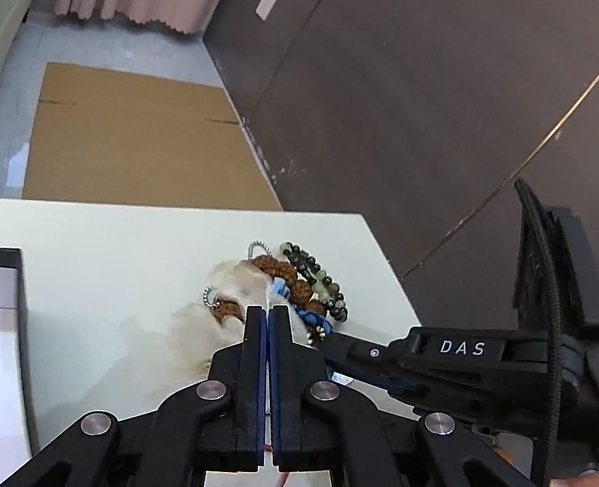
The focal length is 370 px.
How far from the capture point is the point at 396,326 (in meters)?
0.31

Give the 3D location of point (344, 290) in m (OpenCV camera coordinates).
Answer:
(0.038, 0.039, 0.306)

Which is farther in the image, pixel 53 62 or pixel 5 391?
pixel 53 62

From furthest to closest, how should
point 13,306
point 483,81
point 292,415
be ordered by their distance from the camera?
point 483,81
point 13,306
point 292,415

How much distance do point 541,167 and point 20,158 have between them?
3.524 ft

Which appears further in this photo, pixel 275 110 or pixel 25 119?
pixel 275 110

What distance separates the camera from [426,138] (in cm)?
69.3

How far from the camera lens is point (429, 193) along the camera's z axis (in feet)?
2.28

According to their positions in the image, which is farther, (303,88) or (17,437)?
(303,88)

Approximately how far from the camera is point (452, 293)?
2.160 feet

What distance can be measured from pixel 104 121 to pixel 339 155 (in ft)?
2.13

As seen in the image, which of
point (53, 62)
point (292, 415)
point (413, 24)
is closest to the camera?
point (292, 415)

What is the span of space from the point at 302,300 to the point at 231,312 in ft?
0.17

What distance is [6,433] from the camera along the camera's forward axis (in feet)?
0.39

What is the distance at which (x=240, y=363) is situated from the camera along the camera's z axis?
0.308 ft

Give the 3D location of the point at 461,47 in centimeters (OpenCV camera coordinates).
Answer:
(33.0, -37.7, 60.9)

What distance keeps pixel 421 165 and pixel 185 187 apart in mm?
572

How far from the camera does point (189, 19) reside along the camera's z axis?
51.95 inches

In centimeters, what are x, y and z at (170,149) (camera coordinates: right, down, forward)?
(-35.6, -25.9, 95.8)

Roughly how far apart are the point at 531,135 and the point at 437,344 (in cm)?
56.1

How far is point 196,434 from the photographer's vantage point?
0.07m

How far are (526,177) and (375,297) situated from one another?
421 mm

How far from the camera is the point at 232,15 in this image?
128.9cm
